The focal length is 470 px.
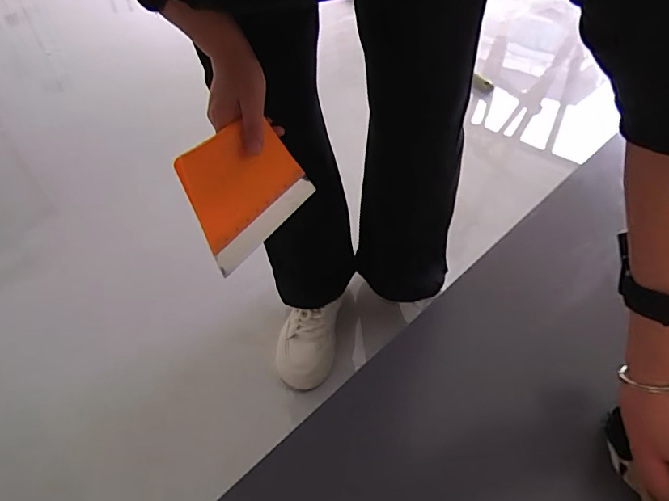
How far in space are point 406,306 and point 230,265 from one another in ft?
1.575

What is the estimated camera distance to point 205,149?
0.461 m

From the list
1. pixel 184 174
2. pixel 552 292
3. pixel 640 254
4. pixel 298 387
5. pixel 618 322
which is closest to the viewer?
pixel 640 254

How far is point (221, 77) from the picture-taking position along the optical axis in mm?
488

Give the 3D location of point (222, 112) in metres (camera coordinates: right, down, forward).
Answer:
(-0.120, -0.146, 0.490)

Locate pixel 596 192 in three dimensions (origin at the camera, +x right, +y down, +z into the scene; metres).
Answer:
(0.379, -0.084, 0.696)

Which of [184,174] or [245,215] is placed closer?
[184,174]

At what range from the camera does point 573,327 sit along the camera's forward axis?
0.587m

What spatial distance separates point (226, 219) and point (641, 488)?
0.439 m

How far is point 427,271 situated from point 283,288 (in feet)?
0.856

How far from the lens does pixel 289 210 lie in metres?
0.542

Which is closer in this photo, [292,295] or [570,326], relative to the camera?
[570,326]

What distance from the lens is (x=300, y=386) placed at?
784 millimetres

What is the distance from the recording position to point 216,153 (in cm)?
46.9

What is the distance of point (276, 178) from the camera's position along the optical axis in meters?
0.525

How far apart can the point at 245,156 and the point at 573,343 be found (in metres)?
0.454

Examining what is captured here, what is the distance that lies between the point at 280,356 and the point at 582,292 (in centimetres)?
48.2

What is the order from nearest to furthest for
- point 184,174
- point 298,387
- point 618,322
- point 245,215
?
point 184,174 → point 245,215 → point 618,322 → point 298,387

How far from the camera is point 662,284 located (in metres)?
0.344

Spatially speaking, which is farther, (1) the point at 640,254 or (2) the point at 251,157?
(2) the point at 251,157

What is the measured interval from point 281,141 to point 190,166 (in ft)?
0.417

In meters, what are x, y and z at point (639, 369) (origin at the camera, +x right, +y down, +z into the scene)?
(0.243, 0.095, 0.384)

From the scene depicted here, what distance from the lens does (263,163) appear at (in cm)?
51.3
